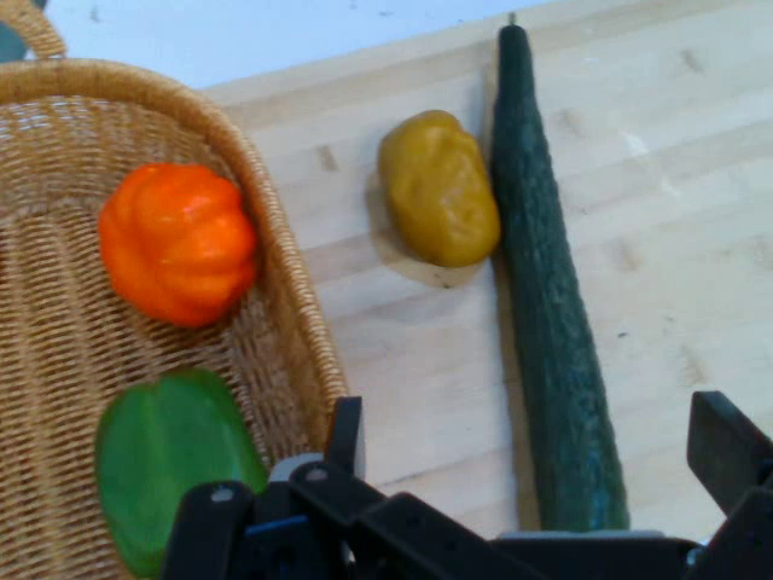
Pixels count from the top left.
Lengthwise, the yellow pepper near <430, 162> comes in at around 3 inches.
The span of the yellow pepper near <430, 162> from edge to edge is 2 inches.
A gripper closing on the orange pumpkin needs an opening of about 3 inches.
